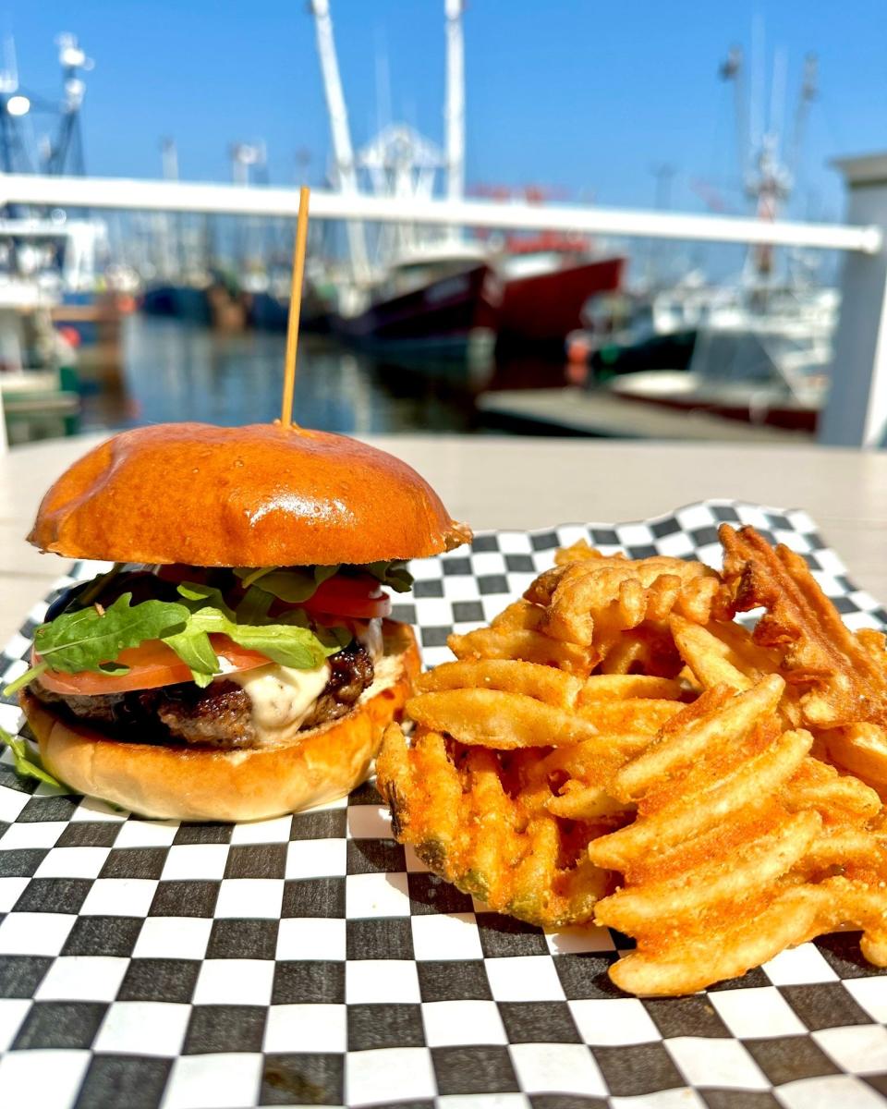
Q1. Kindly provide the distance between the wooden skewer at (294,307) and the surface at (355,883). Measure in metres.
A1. The surface at (355,883) lies at a distance from the wooden skewer at (294,307) of about 0.16 meters.

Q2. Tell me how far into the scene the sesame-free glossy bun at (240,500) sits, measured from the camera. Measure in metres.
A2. The sesame-free glossy bun at (240,500) appears at a camera distance of 0.32 meters.

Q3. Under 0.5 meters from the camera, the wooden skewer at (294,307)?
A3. Yep

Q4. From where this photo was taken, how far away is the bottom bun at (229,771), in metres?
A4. From the viewpoint of this photo, the bottom bun at (229,771) is 0.33 meters away.

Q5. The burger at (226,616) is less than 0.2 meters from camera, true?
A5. Nope

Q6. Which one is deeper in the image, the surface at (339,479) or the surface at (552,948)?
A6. Checking the surface at (552,948) against the surface at (339,479), the farther from the camera turns out to be the surface at (339,479).

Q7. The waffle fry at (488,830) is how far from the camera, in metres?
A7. The waffle fry at (488,830) sits 0.29 meters from the camera.

